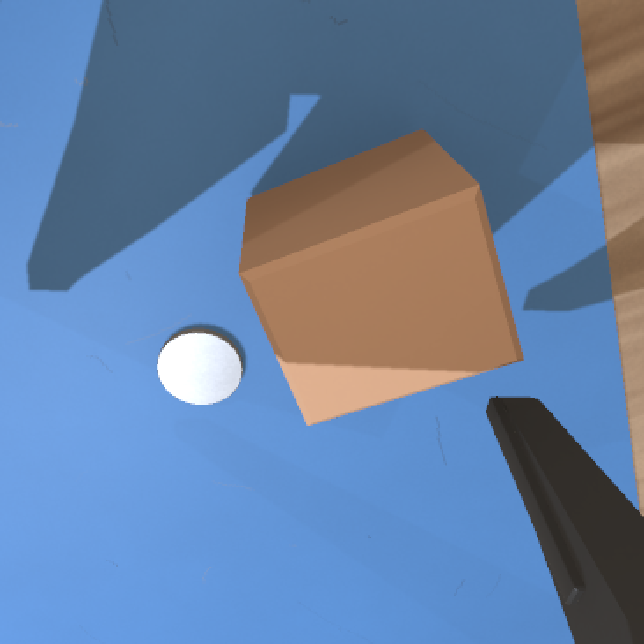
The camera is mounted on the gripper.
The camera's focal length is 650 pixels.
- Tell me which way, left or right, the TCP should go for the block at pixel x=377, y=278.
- Should be right.
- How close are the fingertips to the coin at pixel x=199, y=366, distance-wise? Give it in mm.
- I'd put it at 23 mm.
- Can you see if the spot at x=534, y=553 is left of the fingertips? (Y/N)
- N.
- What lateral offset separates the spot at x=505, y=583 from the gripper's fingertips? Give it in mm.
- 70 mm right or so.
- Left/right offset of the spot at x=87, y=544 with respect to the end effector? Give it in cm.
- Approximately 4.0 cm left.
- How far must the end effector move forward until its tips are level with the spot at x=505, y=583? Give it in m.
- 0.006 m in the pointing direction.
